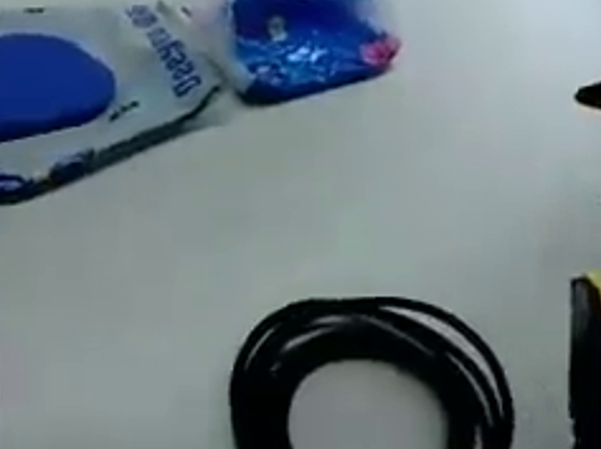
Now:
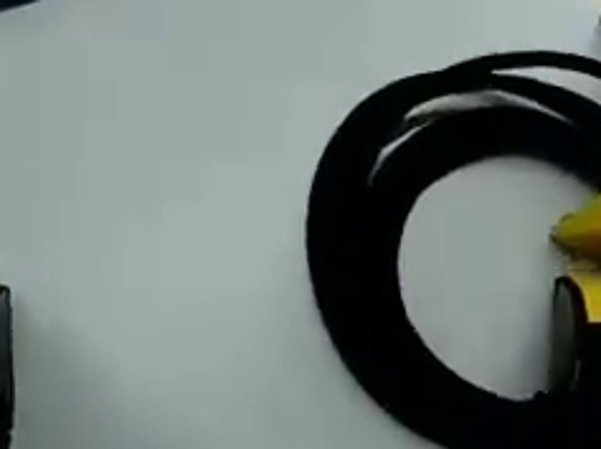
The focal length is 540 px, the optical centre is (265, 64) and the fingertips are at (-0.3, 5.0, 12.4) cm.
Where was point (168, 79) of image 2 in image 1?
[125, 297]
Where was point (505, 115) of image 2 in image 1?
[378, 337]
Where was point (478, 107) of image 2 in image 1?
[358, 330]
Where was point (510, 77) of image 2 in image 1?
[383, 314]
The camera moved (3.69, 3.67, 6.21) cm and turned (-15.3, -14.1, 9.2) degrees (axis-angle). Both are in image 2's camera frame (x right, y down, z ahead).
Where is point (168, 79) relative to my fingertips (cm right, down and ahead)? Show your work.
Same point in image 1: (125, 297)
Lens distortion: too large to triangulate
Depth ≈ 16.3 cm
Right of the camera = (x - centre x) * depth / focal length = (168 - 265) * 16.3 / 540 = -2.9 cm
Down from the camera = (y - centre y) * depth / focal length = (79 - 64) * 16.3 / 540 = 0.5 cm
Offset = (right, down, depth) - fingertips = (-2.9, 0.5, 16.3) - (-0.3, 5.0, 12.4) = (-2.6, -4.5, 3.9) cm
Between the fingers? no
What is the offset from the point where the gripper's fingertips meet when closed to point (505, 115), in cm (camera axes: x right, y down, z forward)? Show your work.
Same point in image 1: (378, 337)
Lens distortion: too large to triangulate
Depth ≈ 14.5 cm
Right of the camera ≈ 7.0 cm
Down from the camera ≈ 1.5 cm
Offset = (right, down, depth) - fingertips = (7.0, 1.5, 14.5) - (-0.3, 5.0, 12.4) = (7.3, -3.5, 2.1) cm
Between the fingers? no
